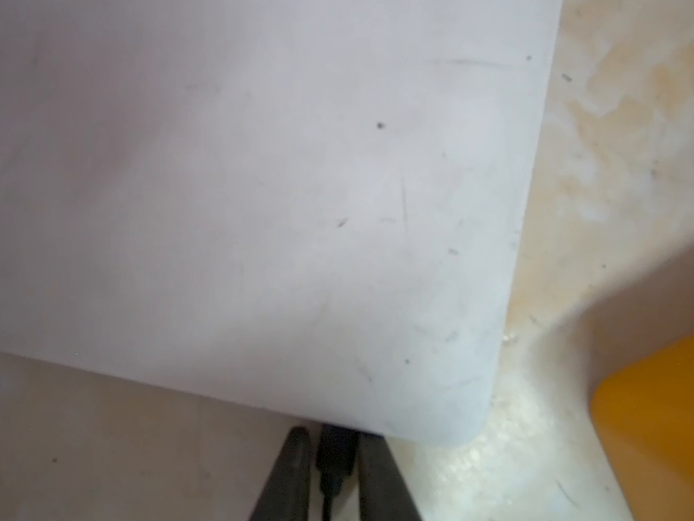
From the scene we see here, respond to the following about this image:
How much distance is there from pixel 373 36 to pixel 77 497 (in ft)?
0.460

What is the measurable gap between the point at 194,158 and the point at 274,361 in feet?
0.166

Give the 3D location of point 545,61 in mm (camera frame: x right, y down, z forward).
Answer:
(48, -46, 87)

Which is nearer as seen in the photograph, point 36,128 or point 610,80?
point 36,128

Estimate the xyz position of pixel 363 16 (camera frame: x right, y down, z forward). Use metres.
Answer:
(0.004, -0.056, 0.084)

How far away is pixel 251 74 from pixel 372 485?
0.300ft

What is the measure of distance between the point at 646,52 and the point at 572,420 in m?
0.101

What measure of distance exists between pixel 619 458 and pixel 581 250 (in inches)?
2.06

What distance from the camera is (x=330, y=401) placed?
87 millimetres

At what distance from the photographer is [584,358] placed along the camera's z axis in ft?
0.340

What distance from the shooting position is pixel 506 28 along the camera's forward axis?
86 millimetres

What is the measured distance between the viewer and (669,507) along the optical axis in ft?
0.287

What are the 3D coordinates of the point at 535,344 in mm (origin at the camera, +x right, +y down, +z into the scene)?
(53, 22, 103)

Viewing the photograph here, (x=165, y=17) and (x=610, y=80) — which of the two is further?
(x=610, y=80)

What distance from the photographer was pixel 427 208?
0.086m

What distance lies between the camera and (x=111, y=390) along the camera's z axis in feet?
0.315

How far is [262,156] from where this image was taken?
3.29 inches

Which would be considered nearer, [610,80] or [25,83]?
[25,83]

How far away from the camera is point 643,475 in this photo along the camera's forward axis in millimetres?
92

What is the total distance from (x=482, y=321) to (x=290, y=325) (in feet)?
0.153

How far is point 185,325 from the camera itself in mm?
84
